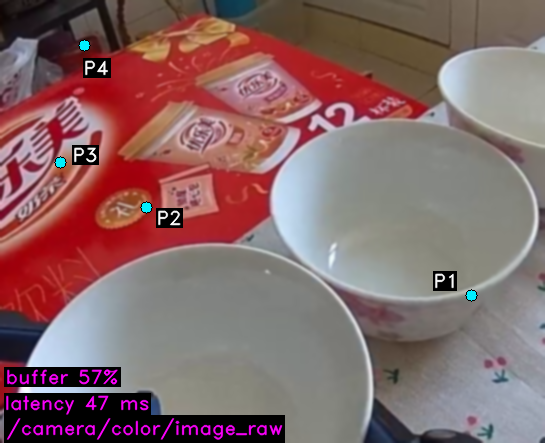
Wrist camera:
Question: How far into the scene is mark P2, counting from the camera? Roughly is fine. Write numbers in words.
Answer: thirty-five centimetres

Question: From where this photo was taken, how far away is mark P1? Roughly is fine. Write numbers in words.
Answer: seventeen centimetres

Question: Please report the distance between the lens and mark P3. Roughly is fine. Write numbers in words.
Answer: forty-one centimetres

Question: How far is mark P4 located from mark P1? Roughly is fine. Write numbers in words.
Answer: one hundred twenty-nine centimetres

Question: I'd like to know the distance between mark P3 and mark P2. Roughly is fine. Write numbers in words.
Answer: twelve centimetres

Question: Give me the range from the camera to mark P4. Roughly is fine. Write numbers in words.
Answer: one hundred twenty-five centimetres

